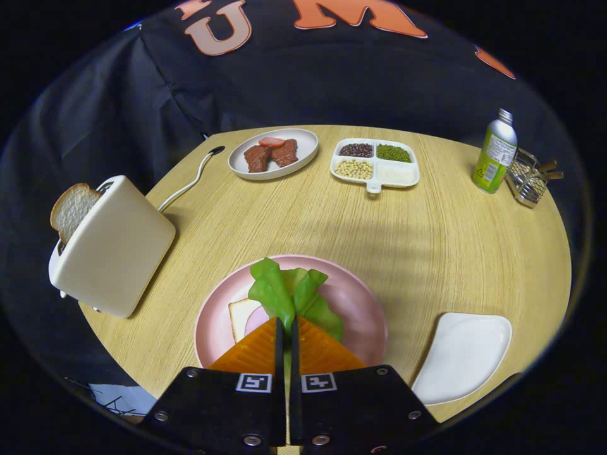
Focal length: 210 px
The pink plate @ (361, 309) — depth? No need to be exact. Reply in plain English. From the lens, the pink plate @ (361, 309) is about 188mm away.
The leafy greens @ (292, 294) — depth? No need to be exact. Reply in plain English. The leafy greens @ (292, 294) is at a depth of 154mm.
Looking at this photo, would you say the spot at pixel (310, 174) is nearer to the camera than the spot at pixel (244, 342)? no
Measure how far the cream toaster @ (115, 246) and the white plate @ (298, 161) are from each other. No need to be exact. Reply in plain English. The actual distance between the cream toaster @ (115, 246) and the white plate @ (298, 161) is close to 347mm.
What's the distance between the leafy greens @ (292, 294) and the pink plate @ (361, 309)? No need to be exact. Reply in plain English. Between the leafy greens @ (292, 294) and the pink plate @ (361, 309), the distance is 83mm.
How far back from the lens is the cream toaster @ (115, 246)? No need to be exact. Reply in plain English. The cream toaster @ (115, 246) lies at roughly 202mm from the camera.
Is the spot at pixel (303, 366) farther from the camera than the white plate @ (298, 161), or is it the other way around? Reply in plain English. Looking at the spot at pixel (303, 366) and the white plate @ (298, 161), the one further back is the white plate @ (298, 161).
